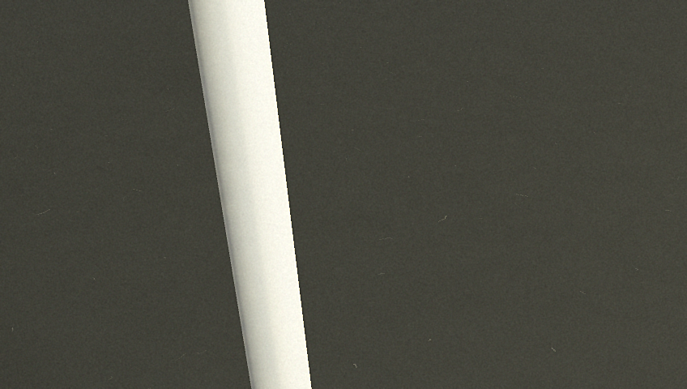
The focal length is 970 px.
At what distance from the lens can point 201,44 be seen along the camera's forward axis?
0.497 ft

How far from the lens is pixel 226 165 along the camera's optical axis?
16.2cm

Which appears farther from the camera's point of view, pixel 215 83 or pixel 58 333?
pixel 58 333

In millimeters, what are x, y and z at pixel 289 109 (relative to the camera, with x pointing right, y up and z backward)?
(-71, 113, -1276)

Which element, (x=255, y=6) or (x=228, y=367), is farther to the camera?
(x=228, y=367)

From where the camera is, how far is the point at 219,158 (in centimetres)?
16.2

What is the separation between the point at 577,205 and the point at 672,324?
0.24 metres

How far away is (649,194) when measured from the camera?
915 millimetres

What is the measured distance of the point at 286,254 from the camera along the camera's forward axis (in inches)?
6.79

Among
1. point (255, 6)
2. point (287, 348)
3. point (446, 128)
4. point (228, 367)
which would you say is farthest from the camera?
point (446, 128)

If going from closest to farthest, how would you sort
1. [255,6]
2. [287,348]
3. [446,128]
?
[255,6] < [287,348] < [446,128]

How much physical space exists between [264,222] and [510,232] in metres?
0.69

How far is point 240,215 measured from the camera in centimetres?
16.6

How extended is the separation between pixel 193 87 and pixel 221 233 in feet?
1.96

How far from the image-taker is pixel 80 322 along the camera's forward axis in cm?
71.2

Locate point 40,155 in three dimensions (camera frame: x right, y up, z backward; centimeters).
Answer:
(-35.2, 4.6, -112.2)

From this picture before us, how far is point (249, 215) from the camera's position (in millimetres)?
166

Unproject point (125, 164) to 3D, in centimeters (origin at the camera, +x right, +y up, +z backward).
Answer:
(-24.2, 3.4, -107.6)

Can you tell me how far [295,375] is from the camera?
18.5cm

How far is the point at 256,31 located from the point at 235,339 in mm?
544

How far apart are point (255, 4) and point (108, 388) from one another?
1.689 ft
